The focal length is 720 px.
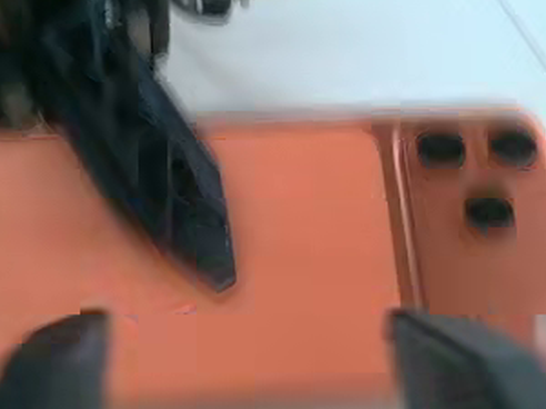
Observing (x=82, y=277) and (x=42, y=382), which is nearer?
(x=42, y=382)

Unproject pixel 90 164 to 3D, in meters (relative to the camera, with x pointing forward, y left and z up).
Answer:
(0.175, 0.045, 0.010)

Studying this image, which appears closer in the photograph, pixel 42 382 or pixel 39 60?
pixel 42 382

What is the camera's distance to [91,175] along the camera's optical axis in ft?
0.575

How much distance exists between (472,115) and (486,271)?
0.044 m

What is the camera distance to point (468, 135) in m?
0.204

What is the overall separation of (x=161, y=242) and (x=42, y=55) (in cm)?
5.5

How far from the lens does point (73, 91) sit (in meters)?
0.175

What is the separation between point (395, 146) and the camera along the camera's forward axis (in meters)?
0.198

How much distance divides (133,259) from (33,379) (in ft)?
0.340

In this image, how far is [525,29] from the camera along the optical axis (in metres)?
0.389

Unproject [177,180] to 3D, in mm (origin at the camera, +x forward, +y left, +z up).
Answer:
(176, 24, 6)

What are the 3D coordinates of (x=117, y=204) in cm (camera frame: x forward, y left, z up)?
(17.4, 3.8, 0.0)

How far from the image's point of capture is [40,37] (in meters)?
0.176

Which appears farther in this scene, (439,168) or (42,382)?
(439,168)

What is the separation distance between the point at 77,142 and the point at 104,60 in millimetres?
21

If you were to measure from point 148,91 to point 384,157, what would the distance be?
0.211 ft

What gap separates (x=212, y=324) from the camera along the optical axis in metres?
0.172

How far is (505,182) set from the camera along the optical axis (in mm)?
201

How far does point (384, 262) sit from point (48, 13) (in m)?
0.106

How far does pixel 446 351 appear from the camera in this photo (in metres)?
0.082
